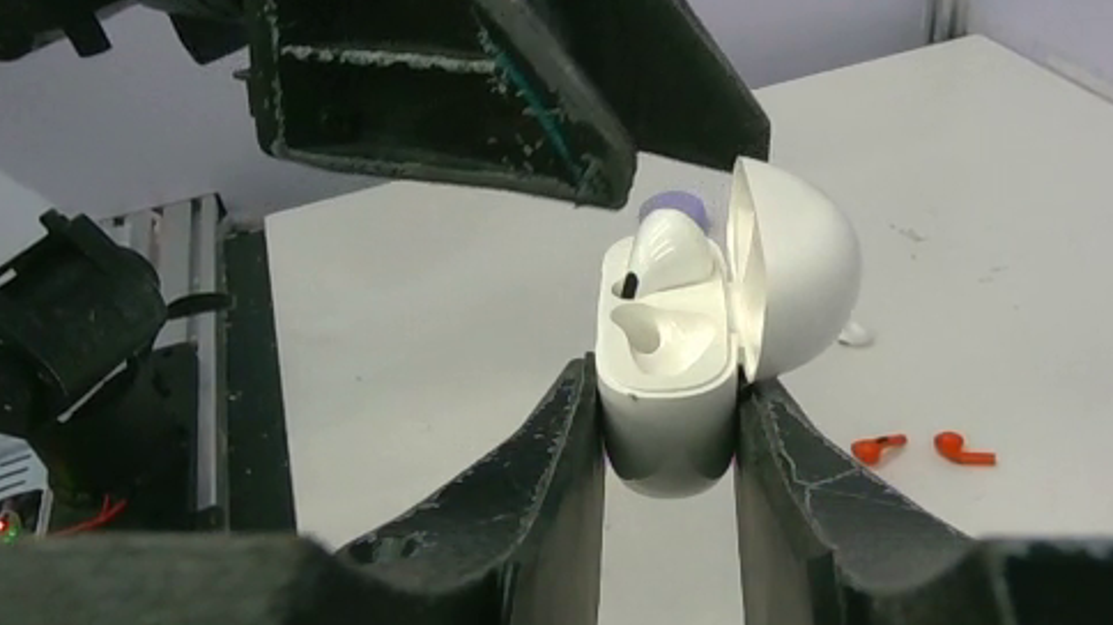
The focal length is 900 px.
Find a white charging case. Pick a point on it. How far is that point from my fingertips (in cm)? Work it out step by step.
Where the fingertips would meet: pixel (674, 378), depth ≈ 14.9 cm
White charging case: pixel (714, 320), depth ≈ 13.3 cm
Ahead = object depth - fingertip depth = 13.3 - 14.9 = -1.6 cm
Right of the fingertips ≈ 0.6 cm
Down from the fingertips ≈ -1.0 cm
Distance = √(ahead² + right² + down²) = √((-1.6)² + 0.6² + (-1.0)²) = 2.0 cm
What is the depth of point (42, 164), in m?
0.689
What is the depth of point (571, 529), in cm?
9.3
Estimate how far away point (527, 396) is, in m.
0.533
